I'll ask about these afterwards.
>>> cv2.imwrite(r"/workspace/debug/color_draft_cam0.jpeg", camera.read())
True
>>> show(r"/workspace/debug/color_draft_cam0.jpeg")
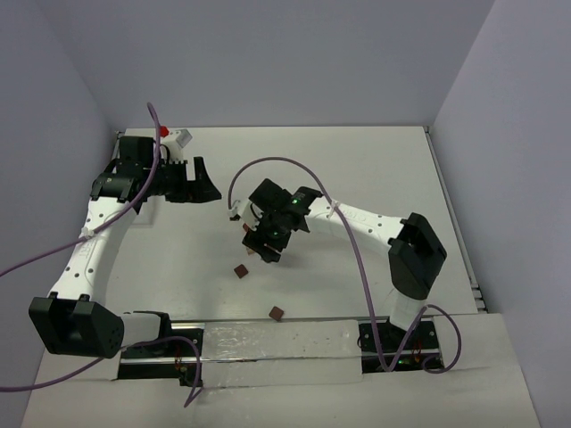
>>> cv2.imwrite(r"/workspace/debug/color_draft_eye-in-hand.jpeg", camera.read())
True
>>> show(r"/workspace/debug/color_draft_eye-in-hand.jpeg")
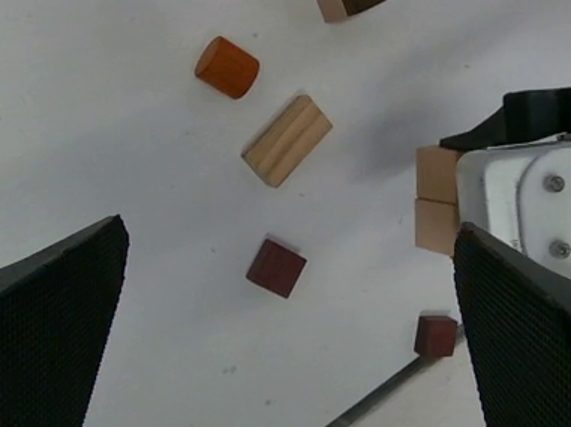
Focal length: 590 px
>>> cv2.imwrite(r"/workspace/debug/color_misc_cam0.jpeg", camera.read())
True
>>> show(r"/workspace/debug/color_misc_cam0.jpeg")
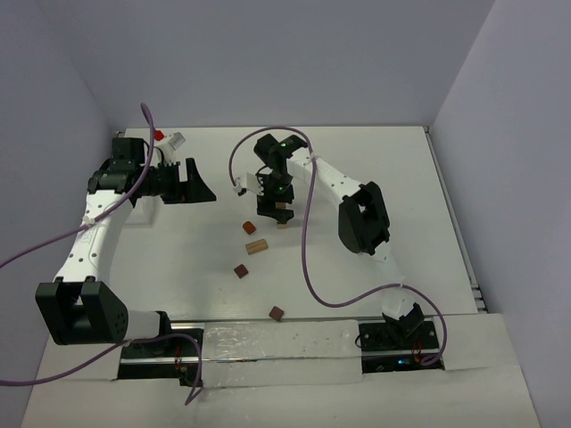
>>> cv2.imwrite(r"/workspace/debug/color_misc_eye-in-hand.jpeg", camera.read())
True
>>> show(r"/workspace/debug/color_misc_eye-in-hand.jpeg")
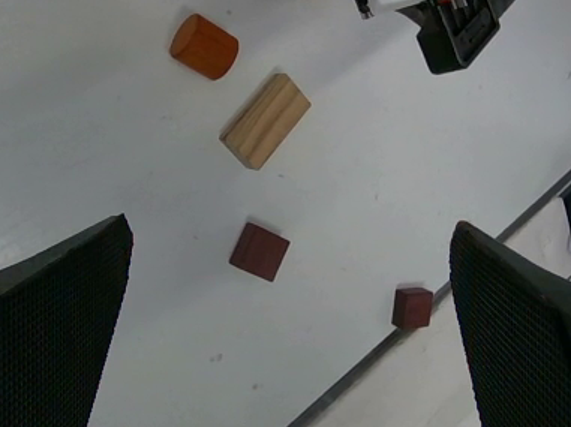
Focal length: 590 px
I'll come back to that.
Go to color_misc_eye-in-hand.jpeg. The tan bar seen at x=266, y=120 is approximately 3.3 cm in width.
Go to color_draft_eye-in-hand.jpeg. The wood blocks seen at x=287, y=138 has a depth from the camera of 38.7 cm.
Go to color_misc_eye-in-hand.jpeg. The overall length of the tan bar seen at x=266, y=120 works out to 6.2 cm.
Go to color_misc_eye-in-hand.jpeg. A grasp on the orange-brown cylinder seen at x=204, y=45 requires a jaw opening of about 3.9 cm.
